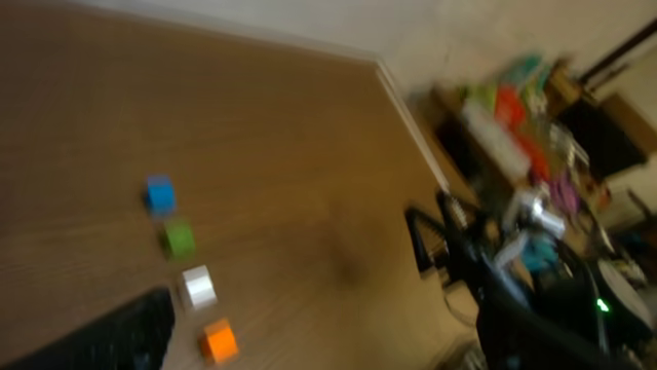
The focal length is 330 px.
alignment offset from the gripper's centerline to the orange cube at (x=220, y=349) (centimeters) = left by 11.7, down by 23.5
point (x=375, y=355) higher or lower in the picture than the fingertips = lower
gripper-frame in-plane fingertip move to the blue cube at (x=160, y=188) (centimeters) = left by 22.5, down by 11.9
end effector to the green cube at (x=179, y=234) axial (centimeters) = 25.6
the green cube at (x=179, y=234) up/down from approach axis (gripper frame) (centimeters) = down by 16.3
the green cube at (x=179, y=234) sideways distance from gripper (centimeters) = left by 19.2
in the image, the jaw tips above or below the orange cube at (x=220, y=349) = above
